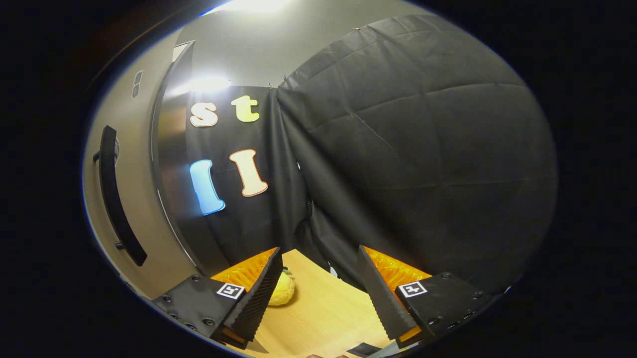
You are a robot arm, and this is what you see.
the surface at column 428, row 206–the surface at column 322, row 110 distance	68.2 cm.
the surface at column 428, row 206 z distance from camera	44.0 cm.
the surface at column 445, row 136 depth	34.6 cm.
range to the surface at column 322, row 110	72.6 cm.
sensor-to-surface at column 385, row 127 distance	49.6 cm.
camera range to the surface at column 262, row 136	97.9 cm.
the surface at column 227, row 134 depth estimate	79.2 cm.
